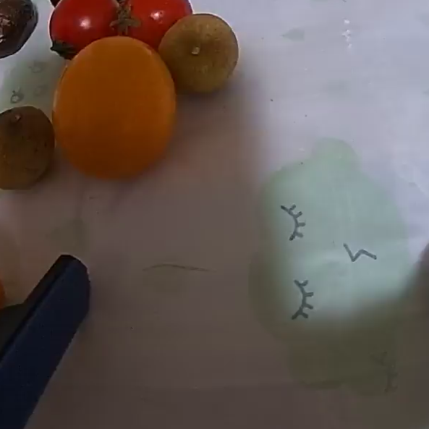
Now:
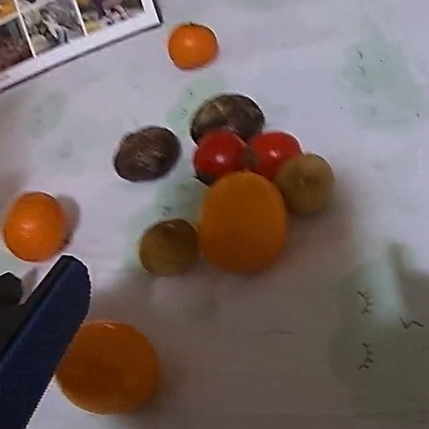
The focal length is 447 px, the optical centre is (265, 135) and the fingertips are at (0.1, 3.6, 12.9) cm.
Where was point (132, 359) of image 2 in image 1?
out of view
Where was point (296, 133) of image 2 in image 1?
out of view
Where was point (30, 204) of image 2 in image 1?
out of view
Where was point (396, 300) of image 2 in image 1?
[335, 220]
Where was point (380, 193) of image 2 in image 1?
[299, 68]
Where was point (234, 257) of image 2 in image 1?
[105, 157]
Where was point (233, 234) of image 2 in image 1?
[102, 124]
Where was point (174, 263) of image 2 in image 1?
[25, 171]
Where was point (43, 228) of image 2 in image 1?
out of view
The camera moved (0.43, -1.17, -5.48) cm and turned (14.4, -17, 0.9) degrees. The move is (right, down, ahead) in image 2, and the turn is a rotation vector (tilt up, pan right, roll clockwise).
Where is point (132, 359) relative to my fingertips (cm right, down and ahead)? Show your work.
Same point in image 1: out of view, so can't triangulate
Depth by eye ~ 13.9 cm
Right of the camera ~ -4.7 cm
Down from the camera ~ 7.9 cm
Offset = (right, down, depth) - fingertips = (-4.7, 7.9, 13.9) - (0.1, 3.6, 12.9) = (-4.8, 4.3, 1.0) cm
Between the fingers? no
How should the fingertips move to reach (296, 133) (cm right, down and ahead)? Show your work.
Same point in image 1: out of view, so can't triangulate
Depth by eye ~ 25.5 cm
Right of the camera = (x - centre x) * depth / focal length = (296 - 265) * 25.5 / 447 = 1.8 cm
Down from the camera = (y - centre y) * depth / focal length = (133 - 135) * 25.5 / 447 = -0.1 cm
Offset = (right, down, depth) - fingertips = (1.8, -0.1, 25.5) - (0.1, 3.6, 12.9) = (1.7, -3.7, 12.6) cm
Between the fingers? no
